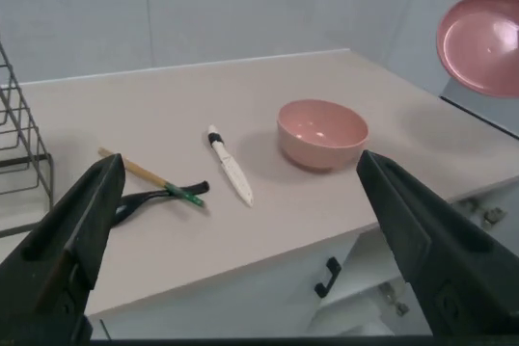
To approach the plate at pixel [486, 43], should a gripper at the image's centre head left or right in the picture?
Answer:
Right
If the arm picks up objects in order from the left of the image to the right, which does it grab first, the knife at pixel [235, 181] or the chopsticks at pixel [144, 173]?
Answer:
The chopsticks
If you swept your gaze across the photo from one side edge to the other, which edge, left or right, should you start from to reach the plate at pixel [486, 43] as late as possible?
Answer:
Left
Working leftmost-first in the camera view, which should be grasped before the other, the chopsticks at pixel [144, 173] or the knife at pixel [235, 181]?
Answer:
The chopsticks
